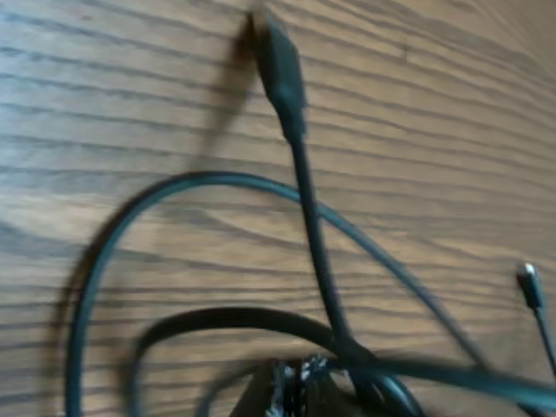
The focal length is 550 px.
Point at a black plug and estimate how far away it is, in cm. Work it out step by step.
Position in the image: (273, 48)
Edges: (265, 9), (298, 141)
Apparent span = √((298 − 265)² + (141 − 9)²) = 136 px
Real span ≈ 4.3 cm
Depth = focal length × real span / apparent span = 550 × 4.3 / 136 = 17.4 cm
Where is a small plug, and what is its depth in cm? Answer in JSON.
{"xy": [526, 270], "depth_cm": 36.5}
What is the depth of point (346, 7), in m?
0.206
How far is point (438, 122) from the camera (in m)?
0.264
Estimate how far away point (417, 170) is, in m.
0.252
